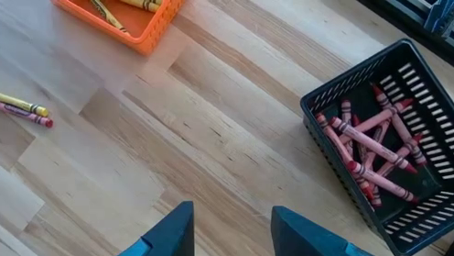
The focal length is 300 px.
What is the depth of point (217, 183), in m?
0.295
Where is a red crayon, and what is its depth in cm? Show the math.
Position in the image: (336, 123)
Endpoints: (331, 119), (415, 172)
Size in pixels = sqrt((415 - 331)**2 + (172 - 119)**2) = 99 px
Physical size ~ 9.3 cm
Distance from the camera = focal length * physical size / size in pixels = 300 * 9.3 / 99 = 28.2 cm
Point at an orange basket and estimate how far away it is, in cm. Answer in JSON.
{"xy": [145, 36], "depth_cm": 25.9}
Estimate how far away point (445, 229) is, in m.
0.239
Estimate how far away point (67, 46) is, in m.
0.308
